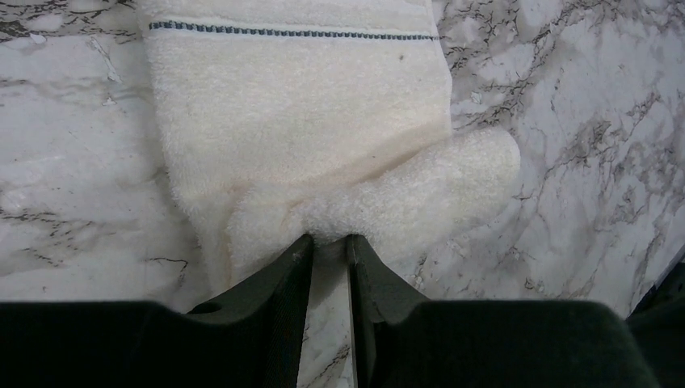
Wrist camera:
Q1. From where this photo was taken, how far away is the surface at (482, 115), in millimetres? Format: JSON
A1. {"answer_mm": 244}

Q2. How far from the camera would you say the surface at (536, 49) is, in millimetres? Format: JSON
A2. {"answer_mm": 280}

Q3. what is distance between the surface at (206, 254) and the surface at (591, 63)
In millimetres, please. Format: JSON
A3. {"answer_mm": 377}

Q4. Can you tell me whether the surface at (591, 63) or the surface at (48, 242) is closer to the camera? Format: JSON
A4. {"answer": "surface at (48, 242)"}

